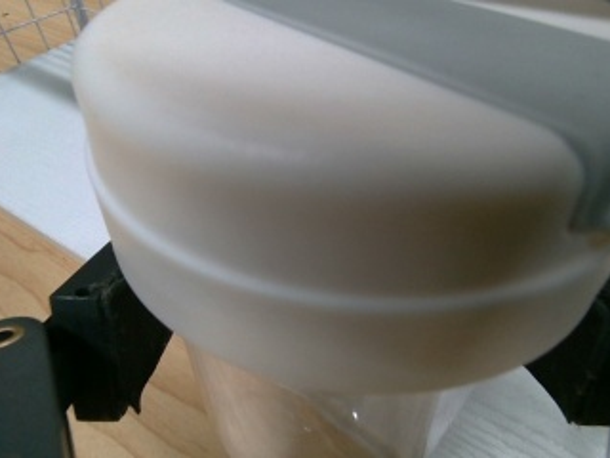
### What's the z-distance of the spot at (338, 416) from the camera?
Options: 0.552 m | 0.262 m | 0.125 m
0.125 m

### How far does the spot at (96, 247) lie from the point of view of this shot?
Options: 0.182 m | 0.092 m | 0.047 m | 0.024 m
0.182 m

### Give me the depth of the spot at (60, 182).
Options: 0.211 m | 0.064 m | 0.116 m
0.211 m

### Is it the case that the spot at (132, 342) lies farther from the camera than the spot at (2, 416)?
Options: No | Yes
Yes

